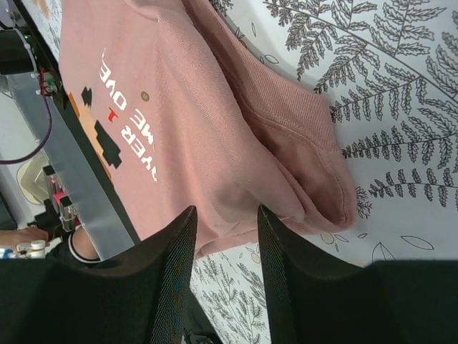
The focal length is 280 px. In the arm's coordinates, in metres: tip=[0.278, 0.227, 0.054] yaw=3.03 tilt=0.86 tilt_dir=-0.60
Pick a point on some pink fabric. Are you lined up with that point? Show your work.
Pink fabric: pixel (244, 139)
Where the gripper would land if lowered straight down: (238, 204)
Offset right in the picture ~ 0.004 m
Offset up in the picture ~ 0.039 m
Picture right, in the arm's axes = (cos(yaw), sin(yaw)) = (cos(3.03), sin(3.03)) = (-0.994, 0.111)
Picture up, in the arm's axes = (-sin(yaw), cos(yaw)) = (-0.111, -0.994)
Move = offset right * picture right + offset up * picture up = 0.004 * (-0.994, 0.111) + 0.039 * (-0.111, -0.994) = (-0.008, -0.038) m
Target = tip + move = (0.278, 0.227) + (-0.008, -0.038) = (0.270, 0.189) m
Length of the move = sqrt((-0.008)**2 + (-0.038)**2) = 0.039 m
Lined up (within 0.02 m)? 0.039 >= 0.02, so no
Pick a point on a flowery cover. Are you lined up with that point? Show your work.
Flowery cover: pixel (381, 57)
Where the gripper would land if lowered straight down: (238, 204)
Offset right in the picture ~ 0.046 m
Offset up in the picture ~ 0.077 m
Picture right, in the arm's axes = (cos(yaw), sin(yaw)) = (cos(3.03), sin(3.03)) = (-0.994, 0.111)
Picture up, in the arm's axes = (-sin(yaw), cos(yaw)) = (-0.111, -0.994)
Move = offset right * picture right + offset up * picture up = 0.046 * (-0.994, 0.111) + 0.077 * (-0.111, -0.994) = (-0.054, -0.071) m
Target = tip + move = (0.278, 0.227) + (-0.054, -0.071) = (0.224, 0.156) m
Length of the move = sqrt((-0.054)**2 + (-0.071)**2) = 0.089 m
Lined up (within 0.02 m)? 0.089 >= 0.02, so no
